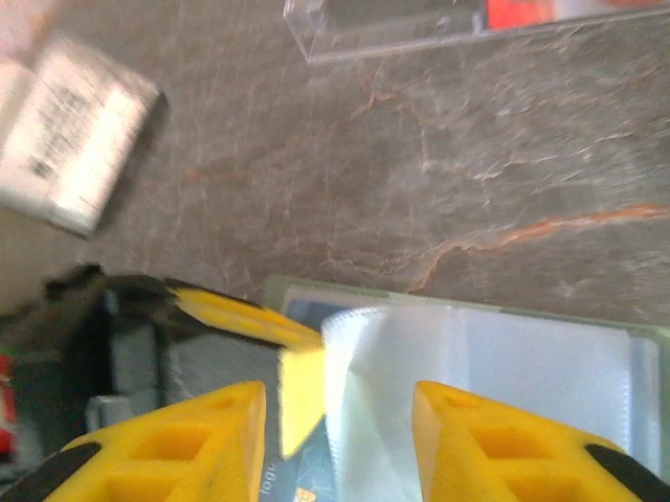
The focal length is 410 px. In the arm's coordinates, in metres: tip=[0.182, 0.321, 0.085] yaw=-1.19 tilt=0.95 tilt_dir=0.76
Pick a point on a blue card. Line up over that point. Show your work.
Blue card: at (298, 476)
Spot straight below the gripper: (427, 408)
Gap right in the image: about -0.051 m
Gap up in the image: about -0.025 m
Image right, in the arm's axes = (cos(yaw), sin(yaw)) = (cos(-1.19), sin(-1.19)) = (0.372, -0.928)
Image up, in the arm's axes = (-sin(yaw), cos(yaw)) = (0.928, 0.372)
Move = gap right * image right + gap up * image up = -0.051 * (0.372, -0.928) + (-0.025) * (0.928, 0.372) = (-0.042, 0.038) m
Target = tip + move = (0.182, 0.321) + (-0.042, 0.038) = (0.140, 0.359) m
Length of the move = sqrt((-0.042)^2 + 0.038^2) = 0.057 m
Already lined up (within 0.02 m)? 0.057 >= 0.02, so no
